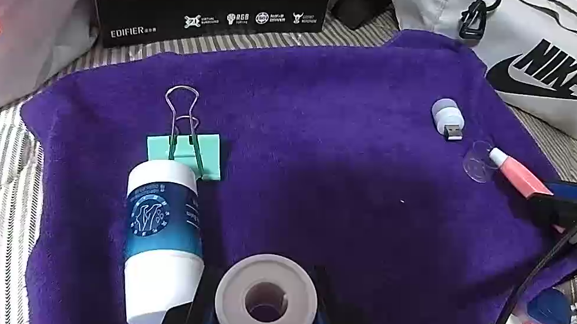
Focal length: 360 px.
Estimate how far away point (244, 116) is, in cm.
24.0
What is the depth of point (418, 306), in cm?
17.6
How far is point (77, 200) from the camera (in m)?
0.167
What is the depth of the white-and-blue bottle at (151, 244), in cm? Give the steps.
Actual span: about 3.3 cm
Opposite edges: (125, 244), (201, 244)
Span in the image = 201 - 125 = 76 px
Depth = focal length * actual span / span in the image = 360 * 3.3 / 76 = 15.6 cm
